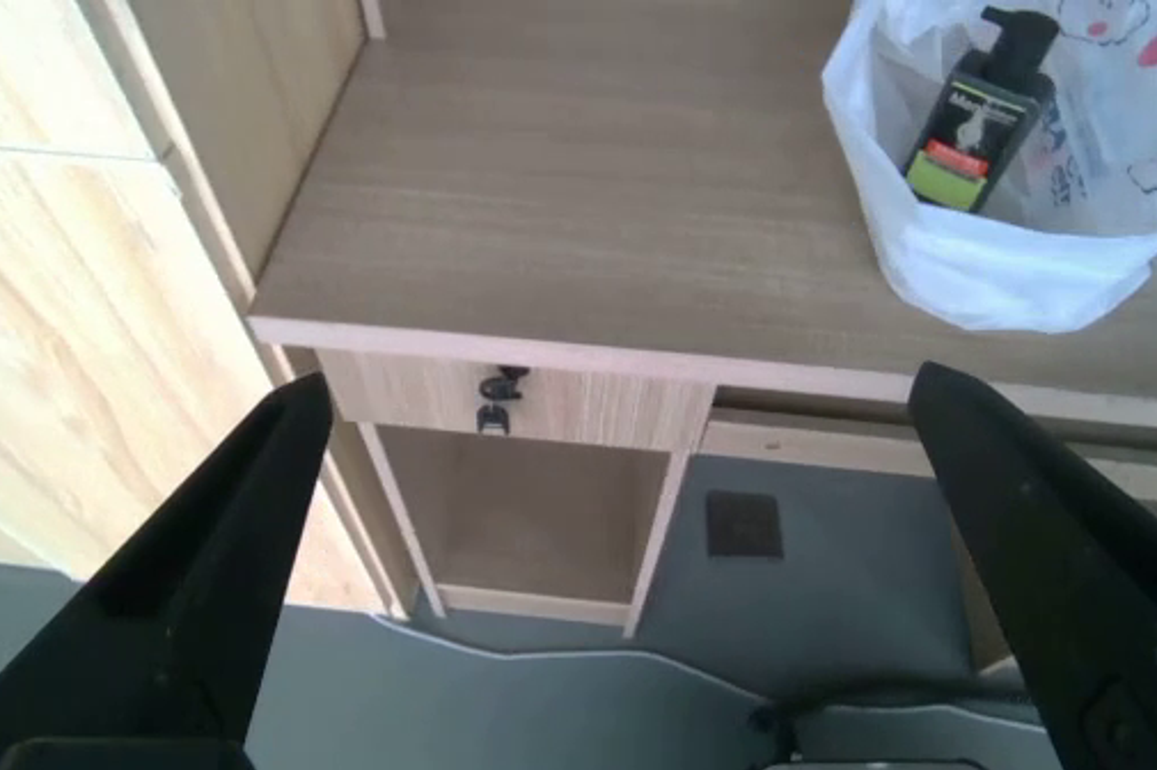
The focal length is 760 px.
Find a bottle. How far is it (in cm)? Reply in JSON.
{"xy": [997, 90], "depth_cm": 45.5}
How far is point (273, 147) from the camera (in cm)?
49.2
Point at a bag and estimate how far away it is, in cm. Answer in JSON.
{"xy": [1034, 264], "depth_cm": 41.2}
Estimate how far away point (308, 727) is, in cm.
98.9
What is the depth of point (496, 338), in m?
0.460
